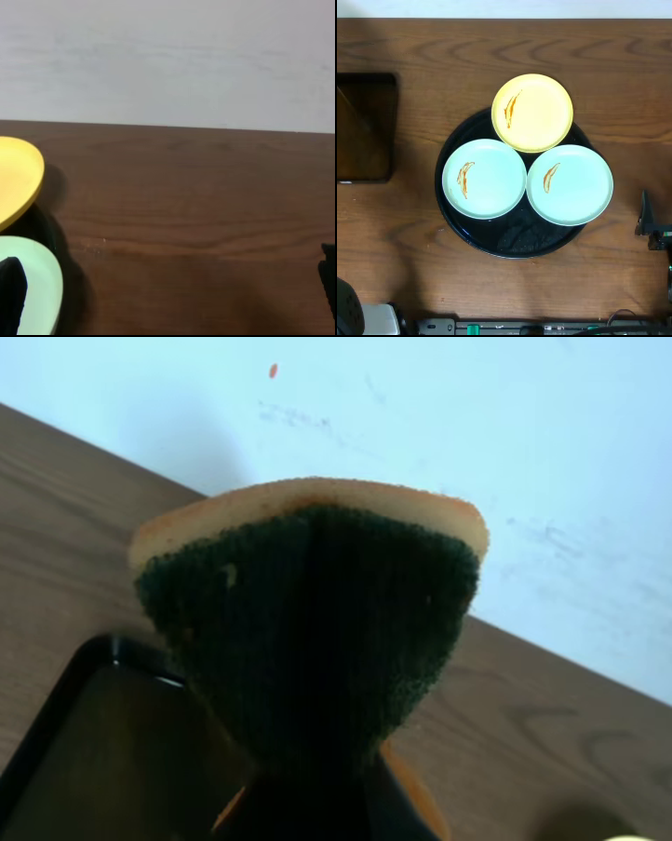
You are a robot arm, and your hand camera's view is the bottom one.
> How much is the distance from the orange sponge at (314, 602) to the spot at pixel (179, 713)? Use centimeters. Digits only.
33.1
> Need depth of the orange sponge at (314, 602) from the camera. Use centimeters. Digits only.
6.3
> Depth-wise, the spot at pixel (5, 397) or the spot at pixel (179, 713): which comes first?
spot at pixel (179, 713)
> If I'm looking through this camera, how far away is the spot at pixel (525, 581)? Use centimeters. Digits only.
48.1
> As seen in the photo, which lies farther from the camera: the spot at pixel (62, 737) or the spot at pixel (363, 630)?
spot at pixel (62, 737)
> Tell me how far into the scene the spot at pixel (272, 645) sits, measured from the camera. Use centimeters. Digits only.
6.4
> What depth would a depth sensor at the camera report for the spot at pixel (521, 736)? Use centimeters. Digits only.
48.2
> Find the distance between the spot at pixel (363, 630) and the spot at pixel (272, 645). Use centimeters. Digits only.
1.3
